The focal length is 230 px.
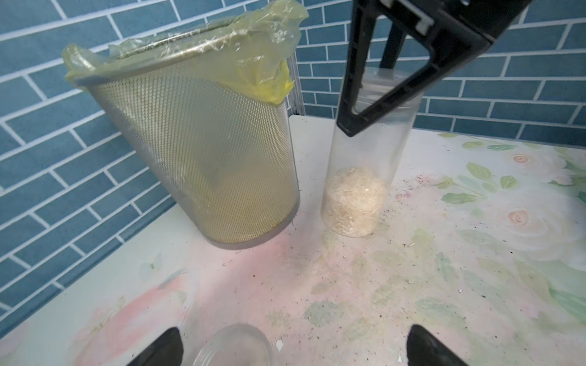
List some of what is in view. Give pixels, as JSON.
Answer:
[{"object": "clear-lidded jar", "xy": [234, 358]}]

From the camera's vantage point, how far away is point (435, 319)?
258 millimetres

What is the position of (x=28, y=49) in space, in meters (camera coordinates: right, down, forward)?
(-0.398, -0.188, 0.360)

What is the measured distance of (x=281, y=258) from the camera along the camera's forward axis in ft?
1.188

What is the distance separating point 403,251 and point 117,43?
1.976ft

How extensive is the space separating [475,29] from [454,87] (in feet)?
1.852

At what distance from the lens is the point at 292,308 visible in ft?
0.978

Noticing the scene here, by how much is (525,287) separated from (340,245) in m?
0.228

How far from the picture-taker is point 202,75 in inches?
9.28

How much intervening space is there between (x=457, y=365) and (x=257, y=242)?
0.343 m

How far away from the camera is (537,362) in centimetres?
21.5

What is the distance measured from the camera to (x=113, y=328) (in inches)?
12.94

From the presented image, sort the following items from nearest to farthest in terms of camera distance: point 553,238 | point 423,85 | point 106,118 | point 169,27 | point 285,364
point 423,85
point 285,364
point 553,238
point 106,118
point 169,27

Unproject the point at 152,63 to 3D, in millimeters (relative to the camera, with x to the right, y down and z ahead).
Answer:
(-129, -101, 217)

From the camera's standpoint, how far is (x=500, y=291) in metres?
0.269

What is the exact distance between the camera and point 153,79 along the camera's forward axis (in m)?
0.232

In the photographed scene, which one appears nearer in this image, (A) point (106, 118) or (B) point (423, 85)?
(B) point (423, 85)

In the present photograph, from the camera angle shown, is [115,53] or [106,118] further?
[106,118]
